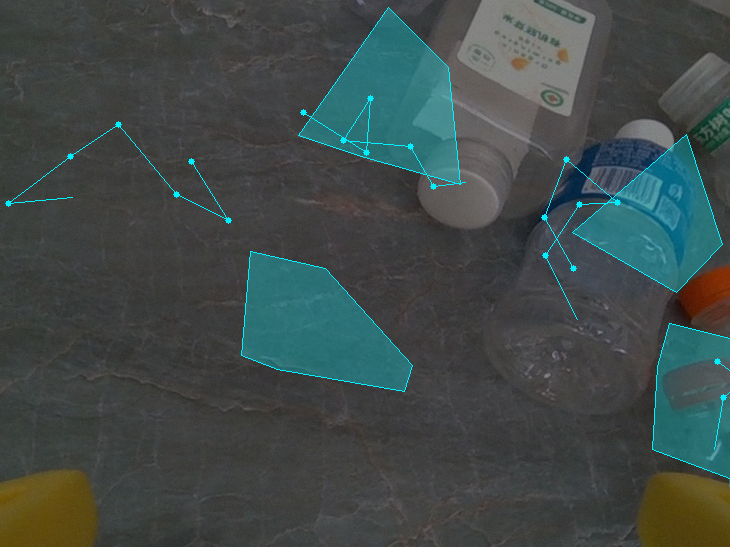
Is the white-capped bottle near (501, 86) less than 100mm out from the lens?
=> No.
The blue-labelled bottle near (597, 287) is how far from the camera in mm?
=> ~218mm.
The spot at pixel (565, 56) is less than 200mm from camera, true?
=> No.
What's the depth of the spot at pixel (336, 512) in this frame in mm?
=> ~199mm.
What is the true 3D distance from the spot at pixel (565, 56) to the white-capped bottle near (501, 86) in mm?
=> ~50mm.
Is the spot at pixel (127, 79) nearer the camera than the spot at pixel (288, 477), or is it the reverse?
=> The spot at pixel (288, 477).
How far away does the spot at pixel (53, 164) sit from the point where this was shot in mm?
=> ~229mm.
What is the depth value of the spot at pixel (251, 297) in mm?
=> ~228mm.
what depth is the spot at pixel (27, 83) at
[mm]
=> ~243mm.
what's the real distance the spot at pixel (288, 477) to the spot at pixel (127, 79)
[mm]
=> ~196mm.
